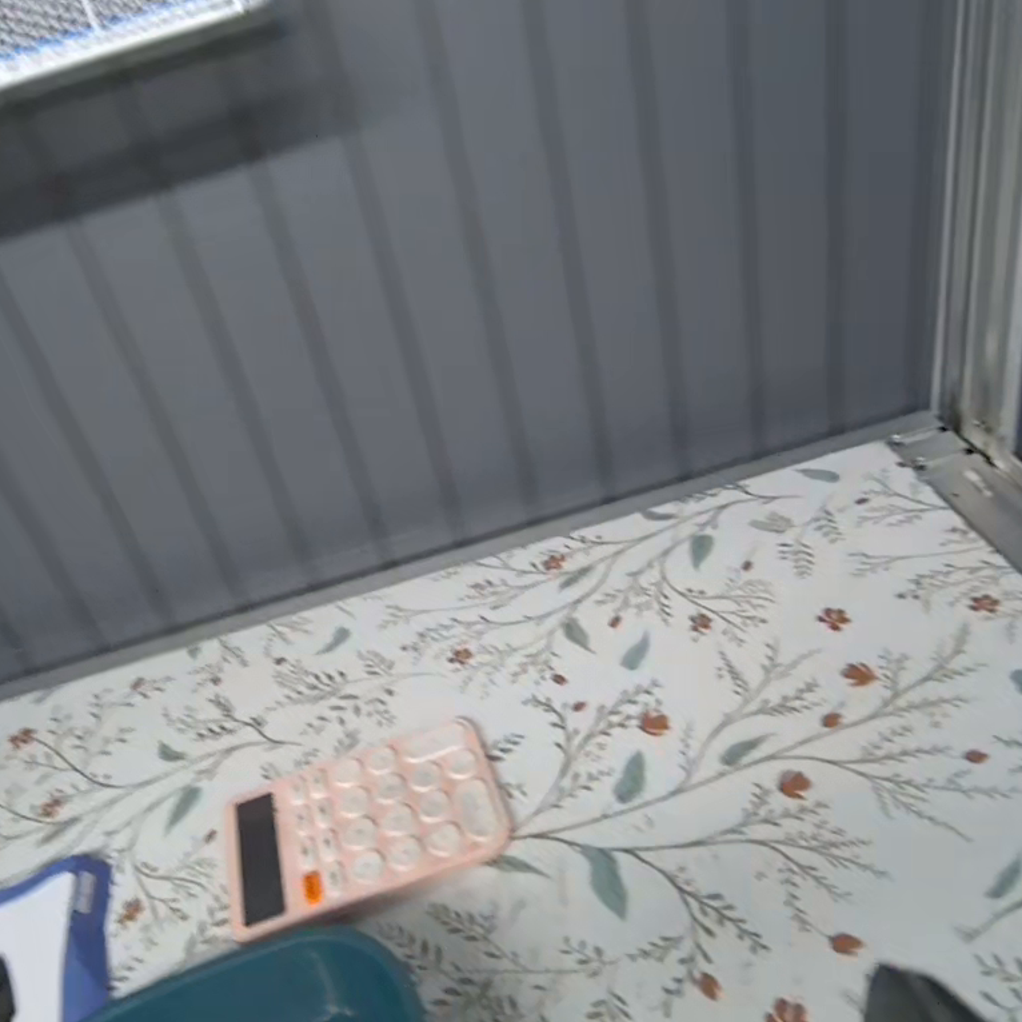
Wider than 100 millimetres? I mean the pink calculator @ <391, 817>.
No
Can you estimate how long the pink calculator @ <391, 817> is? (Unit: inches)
5.6 inches
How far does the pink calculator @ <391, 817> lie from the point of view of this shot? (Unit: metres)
0.463 metres
